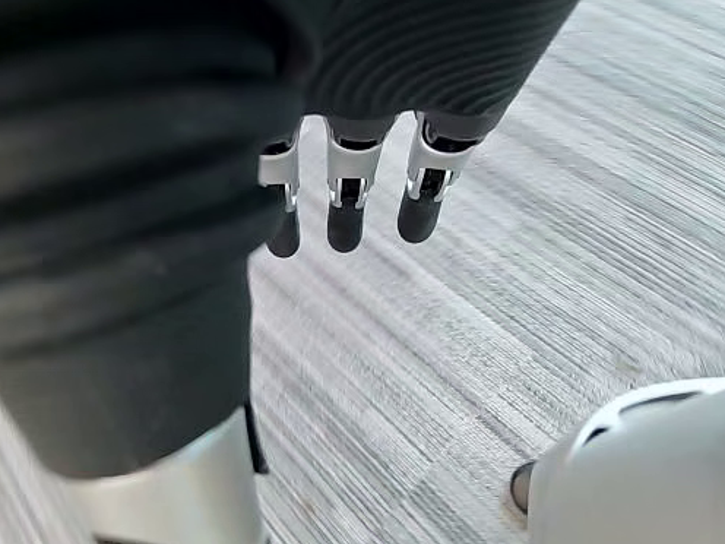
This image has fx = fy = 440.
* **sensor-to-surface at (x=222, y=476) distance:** 3 in
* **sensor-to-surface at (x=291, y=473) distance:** 22 in
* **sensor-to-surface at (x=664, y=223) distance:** 21 in
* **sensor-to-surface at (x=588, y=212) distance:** 22 in
